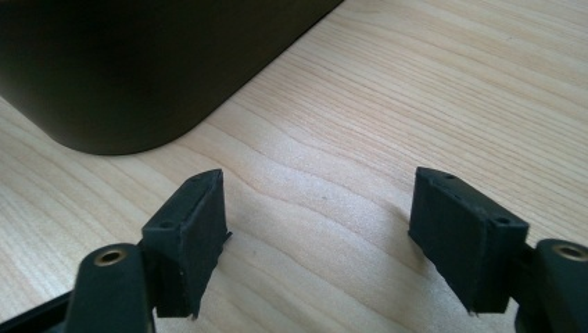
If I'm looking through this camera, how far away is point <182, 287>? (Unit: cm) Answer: 6.1
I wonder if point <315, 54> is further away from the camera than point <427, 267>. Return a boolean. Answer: True
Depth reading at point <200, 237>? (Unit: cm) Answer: 6.8
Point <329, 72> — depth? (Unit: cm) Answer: 14.6
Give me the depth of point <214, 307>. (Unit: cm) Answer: 9.3
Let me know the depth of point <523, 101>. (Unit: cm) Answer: 13.6
